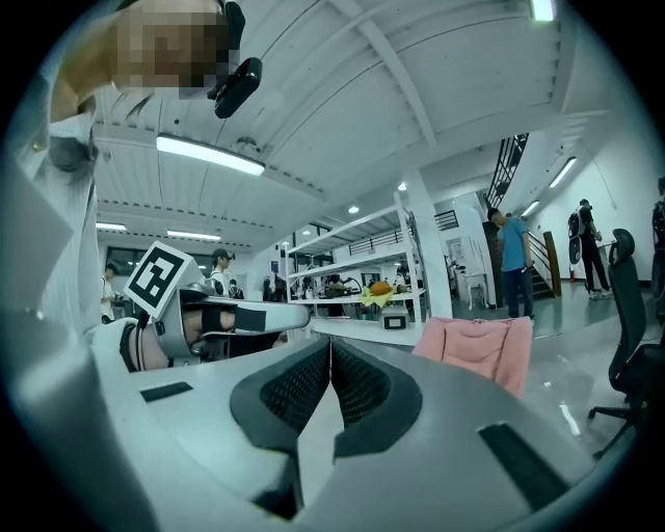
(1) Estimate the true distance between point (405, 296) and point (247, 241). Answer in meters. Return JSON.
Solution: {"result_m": 4.475}
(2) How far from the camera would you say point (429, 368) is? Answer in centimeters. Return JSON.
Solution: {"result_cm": 6.0}
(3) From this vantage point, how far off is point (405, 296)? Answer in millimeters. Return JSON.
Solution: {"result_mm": 1274}
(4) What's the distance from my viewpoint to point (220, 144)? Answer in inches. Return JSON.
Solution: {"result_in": 51.7}
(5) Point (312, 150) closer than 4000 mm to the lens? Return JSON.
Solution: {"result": true}
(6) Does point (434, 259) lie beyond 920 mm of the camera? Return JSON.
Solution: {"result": true}
